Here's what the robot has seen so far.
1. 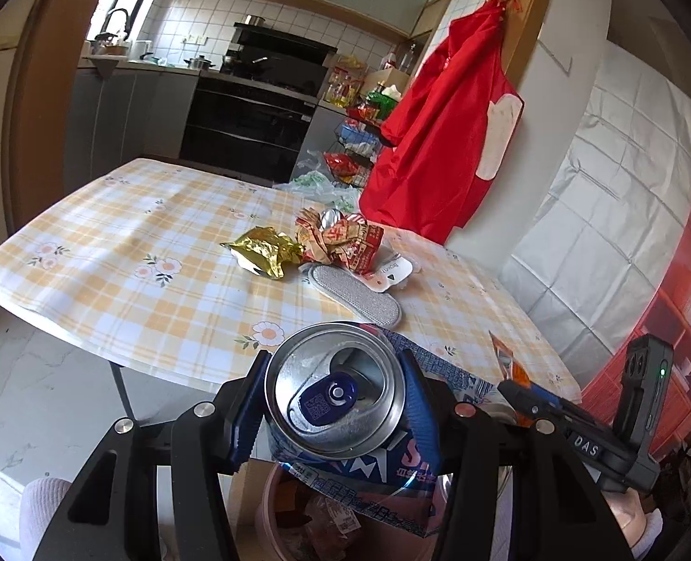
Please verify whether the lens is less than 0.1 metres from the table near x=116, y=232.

no

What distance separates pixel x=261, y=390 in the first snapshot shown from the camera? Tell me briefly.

Around 0.098 metres.

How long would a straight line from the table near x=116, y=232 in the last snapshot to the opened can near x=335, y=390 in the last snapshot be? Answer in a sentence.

It comes to 0.440 metres.

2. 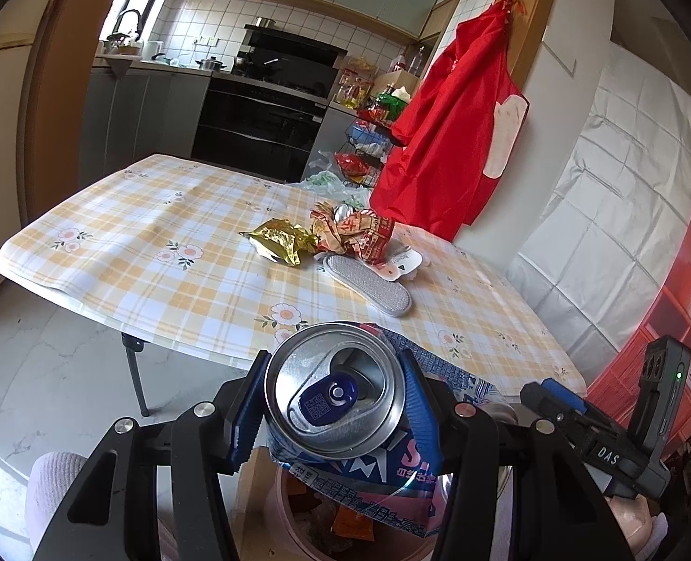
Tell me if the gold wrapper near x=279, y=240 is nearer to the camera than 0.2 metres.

no

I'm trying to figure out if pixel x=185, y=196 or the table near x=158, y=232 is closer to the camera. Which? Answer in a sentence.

The table near x=158, y=232 sits closer.

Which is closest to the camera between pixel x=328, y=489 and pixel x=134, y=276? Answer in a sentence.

It looks like pixel x=328, y=489 is nearer.

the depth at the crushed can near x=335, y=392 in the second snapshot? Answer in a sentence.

That's 0.103 metres.

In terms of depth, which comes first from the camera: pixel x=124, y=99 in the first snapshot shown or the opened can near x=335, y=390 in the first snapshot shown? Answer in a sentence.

The opened can near x=335, y=390 in the first snapshot shown is closer.

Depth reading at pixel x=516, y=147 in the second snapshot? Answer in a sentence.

I'd estimate 0.731 metres.

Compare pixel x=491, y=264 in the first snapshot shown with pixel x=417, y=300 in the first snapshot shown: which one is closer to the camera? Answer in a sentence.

Pixel x=417, y=300 in the first snapshot shown is closest.

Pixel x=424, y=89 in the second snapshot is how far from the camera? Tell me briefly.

Close to 0.733 metres.

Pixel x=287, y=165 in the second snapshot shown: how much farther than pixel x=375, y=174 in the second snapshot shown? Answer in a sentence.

The gap is 0.457 metres.

